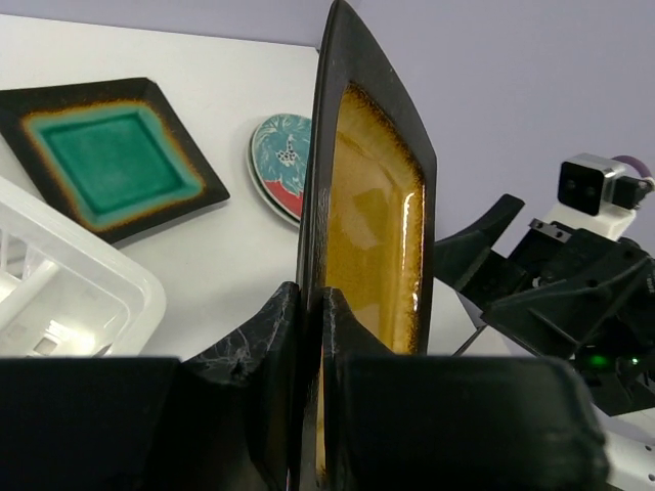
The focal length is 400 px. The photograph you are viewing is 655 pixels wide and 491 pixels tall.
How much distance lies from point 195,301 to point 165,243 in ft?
0.27

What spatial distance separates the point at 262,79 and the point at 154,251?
408mm

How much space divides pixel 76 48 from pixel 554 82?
0.71 metres

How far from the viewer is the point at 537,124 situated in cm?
67.3

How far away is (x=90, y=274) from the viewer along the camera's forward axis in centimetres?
32.1

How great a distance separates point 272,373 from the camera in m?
0.07

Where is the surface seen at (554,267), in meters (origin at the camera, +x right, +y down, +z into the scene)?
(0.177, 0.014, 0.312)

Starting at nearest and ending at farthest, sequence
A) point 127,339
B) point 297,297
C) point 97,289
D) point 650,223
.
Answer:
1. point 297,297
2. point 127,339
3. point 97,289
4. point 650,223

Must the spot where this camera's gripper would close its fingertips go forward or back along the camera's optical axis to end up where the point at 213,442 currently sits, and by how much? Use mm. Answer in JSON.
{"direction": "back", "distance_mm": 107}

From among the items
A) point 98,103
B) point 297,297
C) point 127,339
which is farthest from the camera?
point 98,103

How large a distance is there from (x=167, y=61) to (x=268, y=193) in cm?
26.3

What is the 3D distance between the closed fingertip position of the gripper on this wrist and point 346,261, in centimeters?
3.9

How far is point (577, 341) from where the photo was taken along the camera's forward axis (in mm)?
274

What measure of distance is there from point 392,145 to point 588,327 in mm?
189

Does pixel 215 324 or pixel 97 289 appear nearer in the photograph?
pixel 97 289

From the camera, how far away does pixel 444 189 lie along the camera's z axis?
814 millimetres

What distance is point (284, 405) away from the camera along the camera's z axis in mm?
80

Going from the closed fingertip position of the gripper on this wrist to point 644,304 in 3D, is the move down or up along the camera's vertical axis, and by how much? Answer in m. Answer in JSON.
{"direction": "down", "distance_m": 0.028}

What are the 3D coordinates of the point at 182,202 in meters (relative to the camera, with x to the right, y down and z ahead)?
(-0.185, -0.060, 0.513)

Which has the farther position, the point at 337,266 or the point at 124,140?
the point at 124,140

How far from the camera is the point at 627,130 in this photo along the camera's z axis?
59.7 centimetres

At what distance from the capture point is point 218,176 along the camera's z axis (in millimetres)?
557

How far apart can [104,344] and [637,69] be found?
0.77m

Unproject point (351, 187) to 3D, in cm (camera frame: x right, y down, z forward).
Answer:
(1.1, -2.9, 18.7)

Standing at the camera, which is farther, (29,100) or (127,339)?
(29,100)

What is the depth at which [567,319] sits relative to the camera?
0.27 metres

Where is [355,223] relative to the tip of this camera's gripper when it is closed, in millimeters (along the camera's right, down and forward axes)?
(20, -29, 44)
